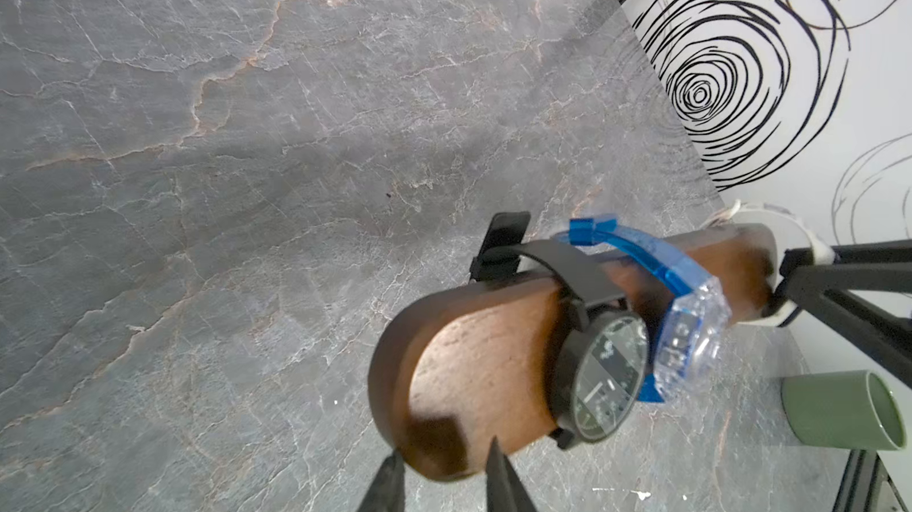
Prompt: What distance is the glossy translucent blue plastic watch at x=686, y=343 from the camera at?
Response: Approx. 0.132 m.

Prompt: Which way should the end effector shift to line up with the glossy translucent blue plastic watch at x=686, y=343, left or right?
Response: Right.

Prompt: how much further does the gripper need to advance to be level with the dark brown wooden T-shaped stand at x=468, y=348
Response: Approx. 0.016 m.

Prompt: In the image from the wrist camera, what shift lines the gripper up on the dark brown wooden T-shaped stand at x=468, y=348?
Response: Right: 0.006 m, up: 0.023 m.

